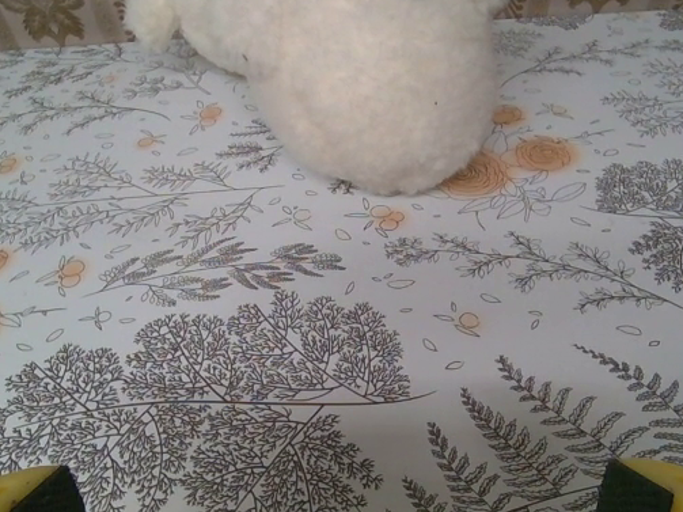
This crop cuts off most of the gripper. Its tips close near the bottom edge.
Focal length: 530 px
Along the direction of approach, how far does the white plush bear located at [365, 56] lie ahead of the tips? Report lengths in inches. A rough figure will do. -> around 6 inches
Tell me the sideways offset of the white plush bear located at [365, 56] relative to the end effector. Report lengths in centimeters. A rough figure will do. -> right: 1 centimeter
